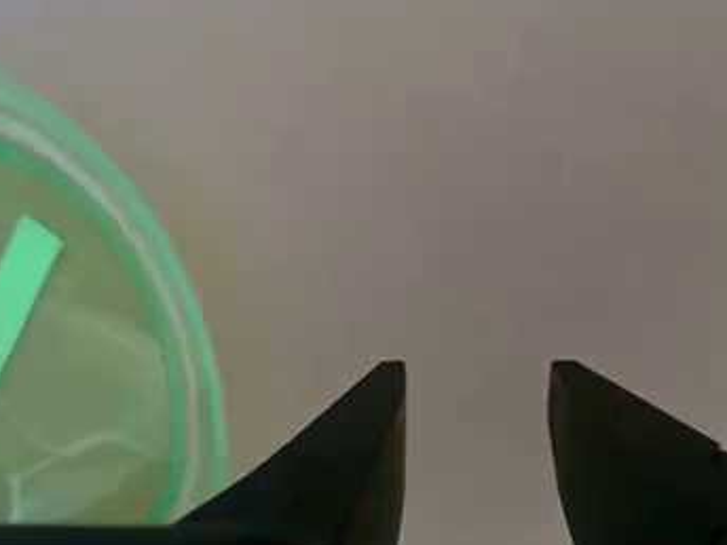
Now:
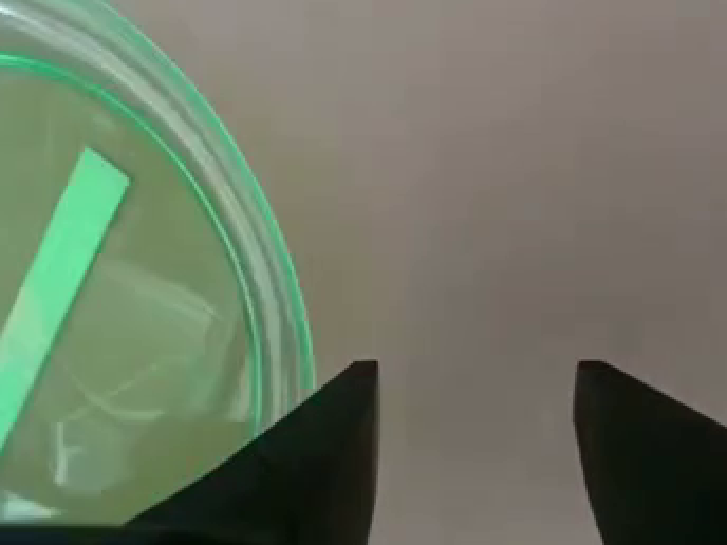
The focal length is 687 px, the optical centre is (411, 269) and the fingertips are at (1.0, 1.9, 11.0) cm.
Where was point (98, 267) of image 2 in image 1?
[37, 316]
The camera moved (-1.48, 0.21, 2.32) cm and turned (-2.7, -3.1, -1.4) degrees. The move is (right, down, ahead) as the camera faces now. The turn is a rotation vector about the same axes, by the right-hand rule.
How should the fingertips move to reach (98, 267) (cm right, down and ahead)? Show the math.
In image 1: (37, 316)
Lens distortion: small, but the shift is too small to rely on once the turn is undone
Depth by eye: about 13.6 cm
Right of the camera = (x - centre x) * depth / focal length = (98 - 411) * 13.6 / 687 = -6.2 cm
Down from the camera = (y - centre y) * depth / focal length = (267 - 269) * 13.6 / 687 = 0.0 cm
Offset = (right, down, depth) - fingertips = (-6.2, 0.0, 13.6) - (1.0, 1.9, 11.0) = (-7.2, -1.9, 2.6) cm
Would the fingertips close on that exact spot? no
